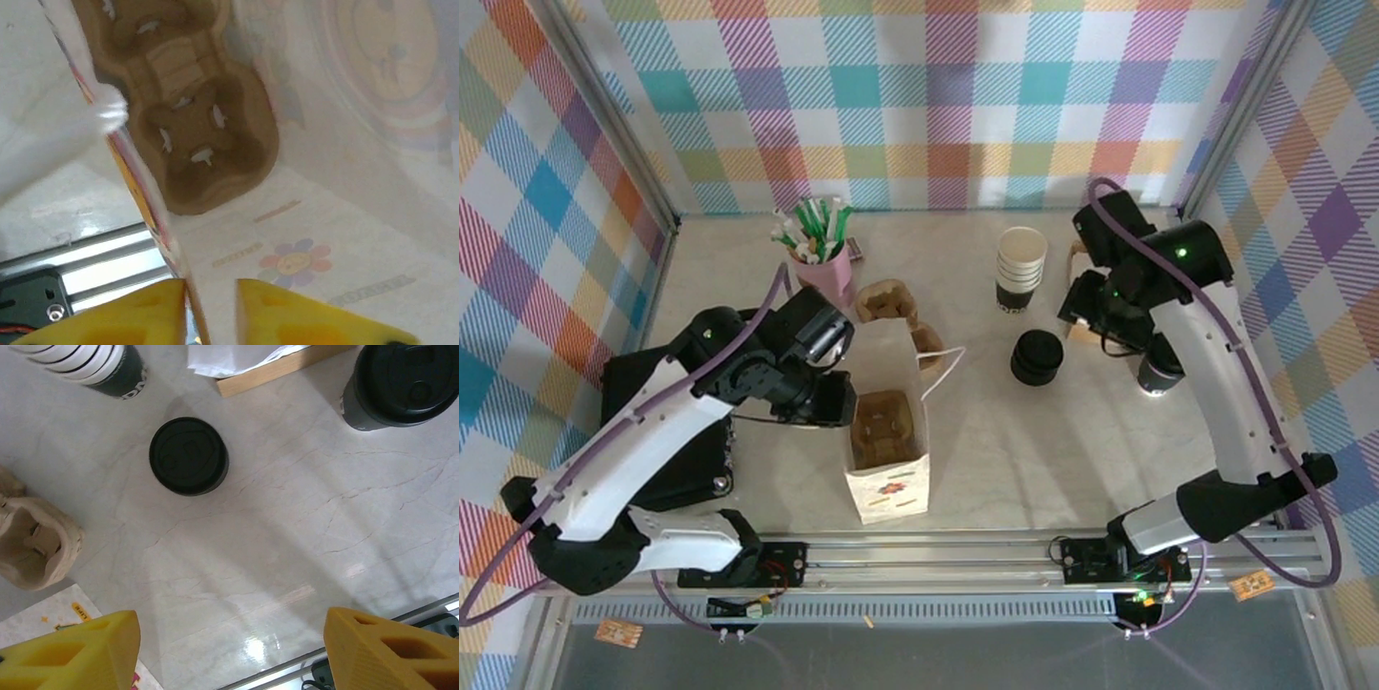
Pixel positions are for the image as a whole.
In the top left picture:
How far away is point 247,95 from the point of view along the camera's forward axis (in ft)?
0.96

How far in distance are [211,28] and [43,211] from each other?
0.636 feet

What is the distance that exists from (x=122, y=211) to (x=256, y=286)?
277 mm

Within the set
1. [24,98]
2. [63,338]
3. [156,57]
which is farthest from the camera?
[24,98]

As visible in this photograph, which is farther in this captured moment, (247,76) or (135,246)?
(135,246)

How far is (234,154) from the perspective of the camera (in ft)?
1.03

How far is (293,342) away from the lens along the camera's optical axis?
0.240ft

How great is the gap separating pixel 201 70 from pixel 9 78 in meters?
0.14

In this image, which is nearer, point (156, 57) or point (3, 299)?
point (156, 57)

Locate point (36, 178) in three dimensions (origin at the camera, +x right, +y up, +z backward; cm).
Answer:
(-15.1, -0.5, -31.5)

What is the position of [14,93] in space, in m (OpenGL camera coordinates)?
(-0.159, 0.058, -0.292)

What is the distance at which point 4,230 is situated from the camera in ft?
1.05

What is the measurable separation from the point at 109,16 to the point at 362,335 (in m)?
0.27

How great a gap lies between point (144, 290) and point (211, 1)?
0.24m

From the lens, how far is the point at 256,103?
296 mm

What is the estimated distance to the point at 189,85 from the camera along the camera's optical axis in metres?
0.29

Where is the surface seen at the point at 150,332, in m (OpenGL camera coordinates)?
(-0.013, -0.026, -0.069)

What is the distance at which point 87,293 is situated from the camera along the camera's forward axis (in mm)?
359

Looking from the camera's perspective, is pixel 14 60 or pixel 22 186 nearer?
pixel 14 60

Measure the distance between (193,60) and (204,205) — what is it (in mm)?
103

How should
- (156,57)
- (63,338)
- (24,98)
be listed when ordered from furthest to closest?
1. (24,98)
2. (156,57)
3. (63,338)

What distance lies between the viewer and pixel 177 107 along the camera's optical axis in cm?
30.1

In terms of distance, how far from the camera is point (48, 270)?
0.34 meters
